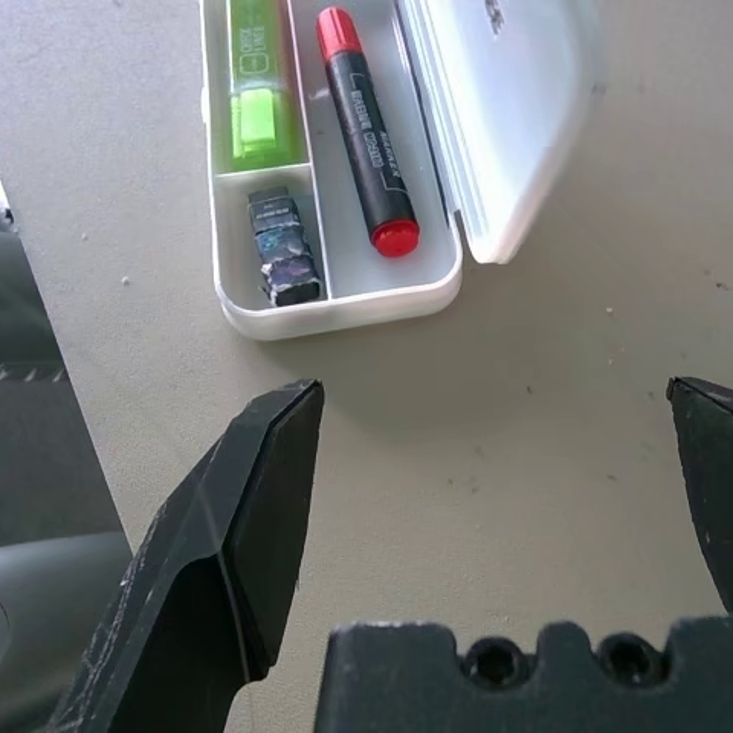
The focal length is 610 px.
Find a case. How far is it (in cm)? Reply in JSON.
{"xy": [487, 84], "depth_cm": 21.6}
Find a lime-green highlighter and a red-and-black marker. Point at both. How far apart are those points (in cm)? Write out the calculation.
Lime-green highlighter: pixel (268, 136), depth ≈ 23.4 cm
Red-and-black marker: pixel (390, 217), depth ≈ 22.1 cm
Gap in the image plane ≈ 6.1 cm
Depth gap = 23.4 − 22.1 = 1.3 cm
Straight-line distance = √(gap in the image plane² + depth gap²) = √(6.1² + 1.3²) = 6.2 cm
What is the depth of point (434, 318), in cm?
22.2
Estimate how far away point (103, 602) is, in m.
0.338
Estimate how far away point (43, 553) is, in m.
0.339
